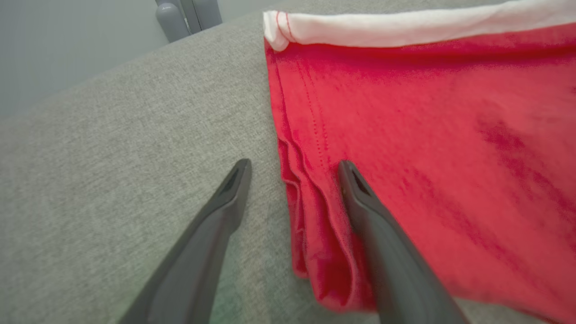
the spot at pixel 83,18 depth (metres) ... 0.293
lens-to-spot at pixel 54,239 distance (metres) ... 0.087
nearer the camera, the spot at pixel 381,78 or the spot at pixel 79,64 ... spot at pixel 381,78
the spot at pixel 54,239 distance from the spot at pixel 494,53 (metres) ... 0.268
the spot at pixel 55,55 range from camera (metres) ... 0.305
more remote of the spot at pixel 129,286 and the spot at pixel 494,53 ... spot at pixel 494,53
